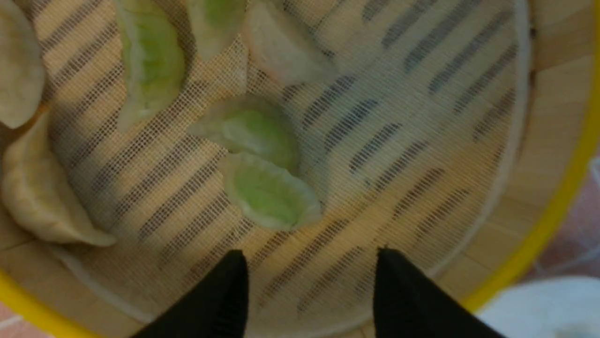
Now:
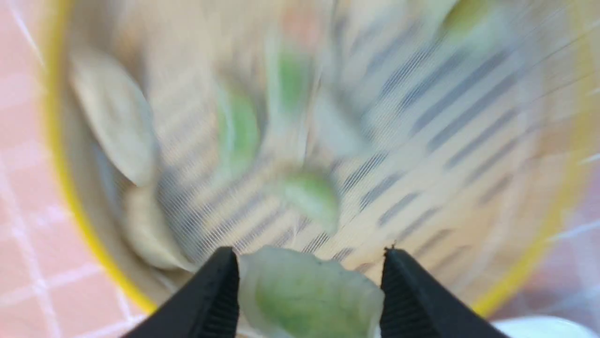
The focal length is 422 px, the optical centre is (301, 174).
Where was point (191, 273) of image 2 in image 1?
[104, 248]
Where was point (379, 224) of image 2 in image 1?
[352, 168]
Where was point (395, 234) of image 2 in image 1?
[373, 178]
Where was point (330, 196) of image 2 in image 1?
[285, 135]
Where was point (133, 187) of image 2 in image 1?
[10, 132]
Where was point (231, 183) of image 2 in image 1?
[149, 122]
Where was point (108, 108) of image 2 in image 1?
out of view
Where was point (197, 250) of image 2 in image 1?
[112, 216]
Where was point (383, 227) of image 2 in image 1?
[358, 172]
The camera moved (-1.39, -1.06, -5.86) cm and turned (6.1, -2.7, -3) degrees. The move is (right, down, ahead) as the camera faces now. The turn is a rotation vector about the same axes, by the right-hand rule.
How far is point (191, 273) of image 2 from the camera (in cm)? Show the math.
In image 1: (104, 248)
Lens distortion: small
With the camera's turn undone = (104, 248) rotated by (-6.1, 2.7, 3) degrees = (119, 283)
Disparity in x = 119 - 191 = -72 px
Pixels from centre = 119 - 301 = -182 px
Depth = (focal length * move right - pixels from centre * move ahead) / disparity = (422 * (-1.39) - (-182) * (-5.86)) / (-72) = (-586.58 - 1066.52) / (-72) = -1653.1 / (-72) = 23.0 cm
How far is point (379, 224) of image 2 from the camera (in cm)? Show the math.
In image 1: (352, 168)
Lens distortion: small
With the camera's turn undone = (352, 168) rotated by (-6.1, 2.7, 3) degrees = (372, 216)
Disparity in y = 216 - 224 = -8 px, too small to triangulate
Depth ~ 24.3 cm
